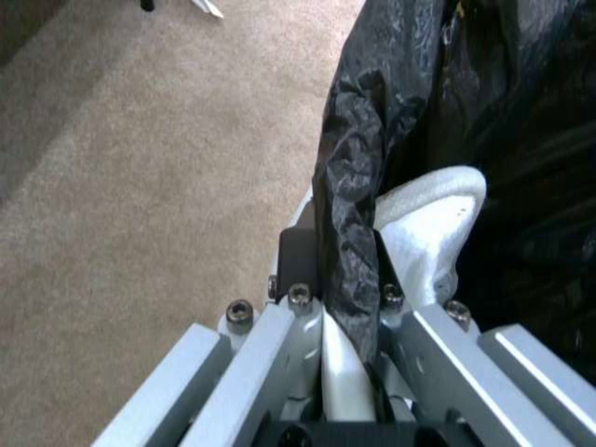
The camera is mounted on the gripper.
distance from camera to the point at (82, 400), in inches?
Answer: Estimated at 14.4 inches.
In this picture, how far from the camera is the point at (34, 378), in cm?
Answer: About 36.1 centimeters from the camera.
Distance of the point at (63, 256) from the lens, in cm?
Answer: It's roughly 41.6 centimeters from the lens.
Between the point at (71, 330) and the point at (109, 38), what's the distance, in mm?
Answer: Close to 414 millimeters.
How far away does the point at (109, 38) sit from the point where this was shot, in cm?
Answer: I'd say 57.0 centimeters.
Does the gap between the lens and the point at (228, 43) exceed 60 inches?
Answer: no
